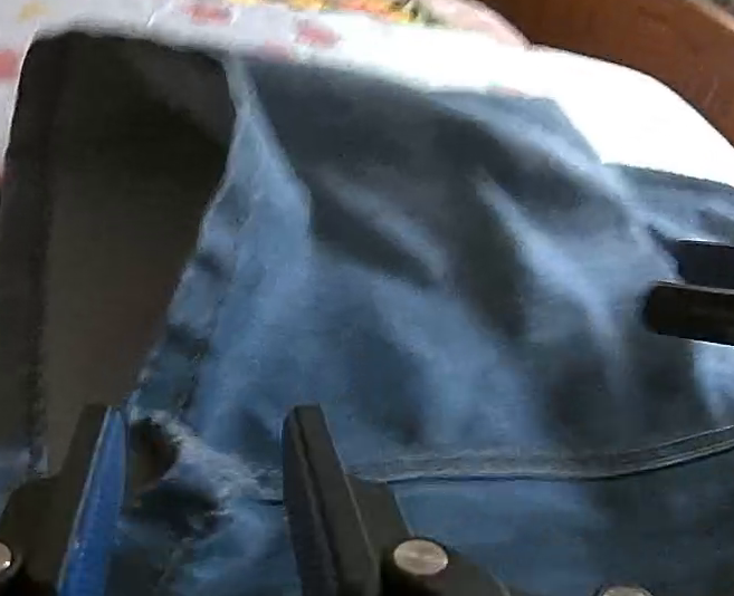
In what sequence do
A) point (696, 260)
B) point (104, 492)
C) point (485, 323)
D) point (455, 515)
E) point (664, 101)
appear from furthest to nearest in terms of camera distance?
point (664, 101)
point (696, 260)
point (485, 323)
point (455, 515)
point (104, 492)

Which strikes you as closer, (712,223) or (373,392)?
(373,392)

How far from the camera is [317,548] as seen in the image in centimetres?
8.8

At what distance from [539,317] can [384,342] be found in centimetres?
6.0

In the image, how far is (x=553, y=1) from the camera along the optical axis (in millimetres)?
1906

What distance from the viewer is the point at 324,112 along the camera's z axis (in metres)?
0.24

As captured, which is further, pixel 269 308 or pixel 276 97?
pixel 276 97

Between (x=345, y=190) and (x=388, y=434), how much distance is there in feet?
0.31

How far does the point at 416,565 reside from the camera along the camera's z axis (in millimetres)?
79

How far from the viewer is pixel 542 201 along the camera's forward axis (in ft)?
0.88

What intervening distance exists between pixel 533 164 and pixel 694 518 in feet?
0.48

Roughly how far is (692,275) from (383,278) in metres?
0.15

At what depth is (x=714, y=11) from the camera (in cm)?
144.8

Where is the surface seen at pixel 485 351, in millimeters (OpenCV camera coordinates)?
(37, 16, 212)

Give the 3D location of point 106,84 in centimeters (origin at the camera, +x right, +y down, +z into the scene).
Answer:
(-8.1, -6.9, 20.0)

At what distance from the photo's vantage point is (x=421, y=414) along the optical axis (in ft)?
0.61

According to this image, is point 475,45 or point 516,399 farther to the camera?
point 475,45

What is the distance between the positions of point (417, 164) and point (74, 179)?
122 millimetres

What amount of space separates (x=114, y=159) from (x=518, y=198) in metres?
0.15

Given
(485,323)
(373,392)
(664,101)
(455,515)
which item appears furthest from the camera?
(664,101)

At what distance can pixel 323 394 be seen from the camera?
0.18 metres

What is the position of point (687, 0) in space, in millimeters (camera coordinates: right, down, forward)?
(840, -699, 1467)

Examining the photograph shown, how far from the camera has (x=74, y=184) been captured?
192 millimetres
